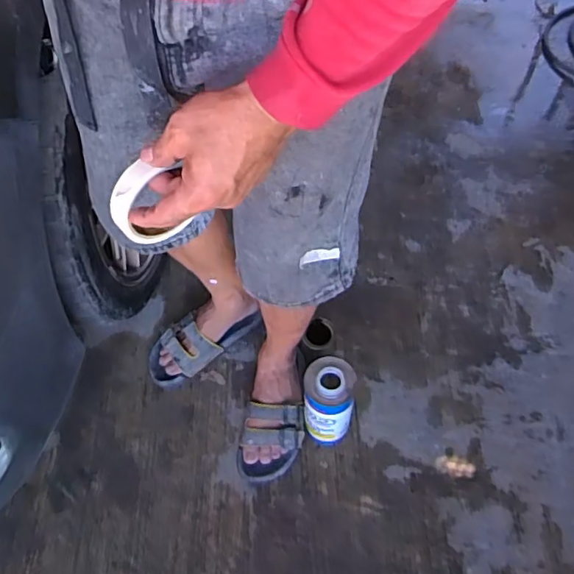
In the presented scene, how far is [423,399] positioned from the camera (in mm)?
1055

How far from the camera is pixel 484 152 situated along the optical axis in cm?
138.4

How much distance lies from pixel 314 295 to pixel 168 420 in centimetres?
49.7

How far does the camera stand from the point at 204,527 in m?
0.947

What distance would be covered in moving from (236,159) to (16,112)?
1.235 ft

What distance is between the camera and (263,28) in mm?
446

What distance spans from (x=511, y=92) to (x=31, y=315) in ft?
4.571

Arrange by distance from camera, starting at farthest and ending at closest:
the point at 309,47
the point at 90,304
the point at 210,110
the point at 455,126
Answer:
the point at 455,126
the point at 90,304
the point at 210,110
the point at 309,47

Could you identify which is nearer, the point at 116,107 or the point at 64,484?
the point at 116,107

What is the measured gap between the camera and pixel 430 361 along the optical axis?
1.095m

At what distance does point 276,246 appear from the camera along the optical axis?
60.8cm

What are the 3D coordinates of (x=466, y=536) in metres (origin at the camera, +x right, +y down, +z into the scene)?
(0.306, 0.425, 0.928)

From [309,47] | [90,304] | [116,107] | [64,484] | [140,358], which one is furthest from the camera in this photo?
[140,358]

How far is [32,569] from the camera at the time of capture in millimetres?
918

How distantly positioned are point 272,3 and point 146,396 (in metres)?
0.831

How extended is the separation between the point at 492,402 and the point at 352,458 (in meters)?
0.291

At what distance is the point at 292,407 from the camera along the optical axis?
3.277 feet

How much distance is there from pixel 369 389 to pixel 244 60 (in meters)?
0.743

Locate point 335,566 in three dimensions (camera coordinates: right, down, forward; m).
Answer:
(0.081, 0.469, 0.916)

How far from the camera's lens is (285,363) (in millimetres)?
987

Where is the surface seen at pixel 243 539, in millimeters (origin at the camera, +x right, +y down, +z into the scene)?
(-75, 433, 935)

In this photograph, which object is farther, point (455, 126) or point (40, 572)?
point (455, 126)

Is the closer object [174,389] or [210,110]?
[210,110]
